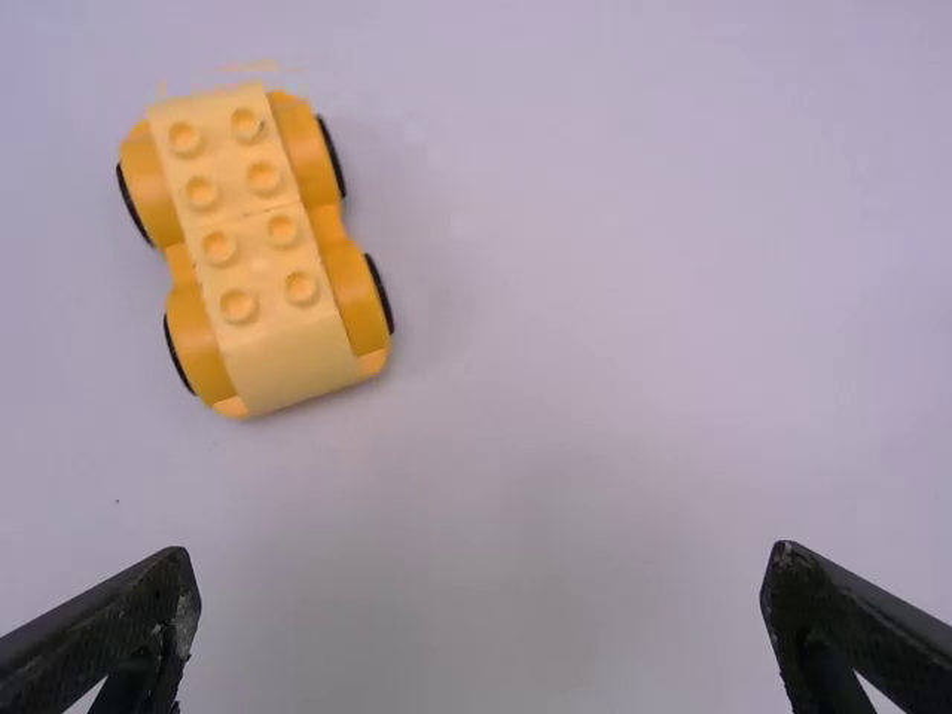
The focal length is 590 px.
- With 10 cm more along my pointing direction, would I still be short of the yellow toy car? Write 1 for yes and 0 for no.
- 0
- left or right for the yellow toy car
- left
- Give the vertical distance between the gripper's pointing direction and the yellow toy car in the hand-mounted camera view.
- 2.9 cm up
